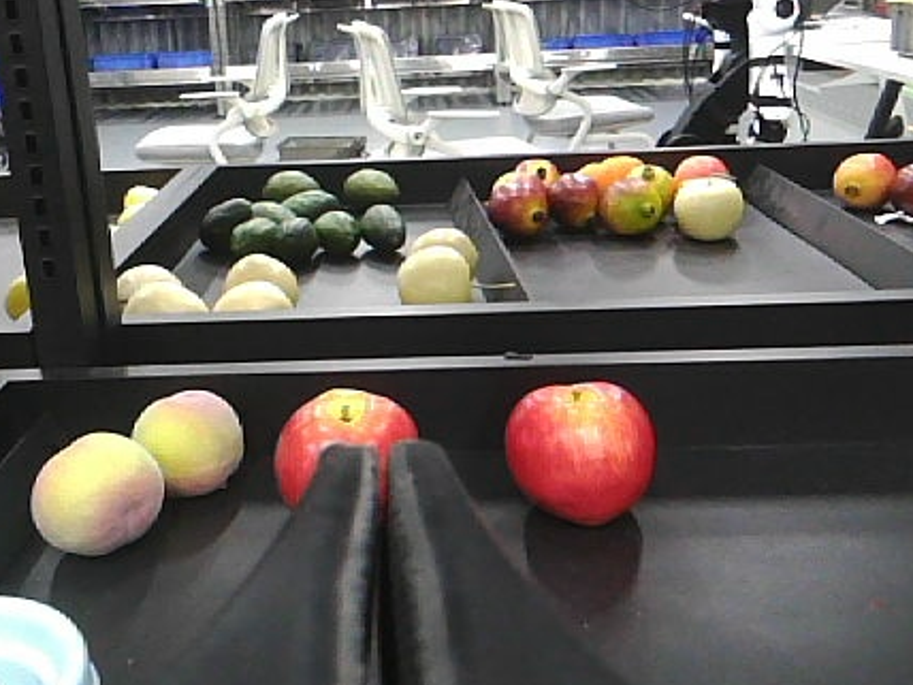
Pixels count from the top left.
| the apple @ <581, 440> grip opening (centimeters) | 9.7 |
| measured depth of the apple @ <581, 440> (centimeters) | 67.4 |
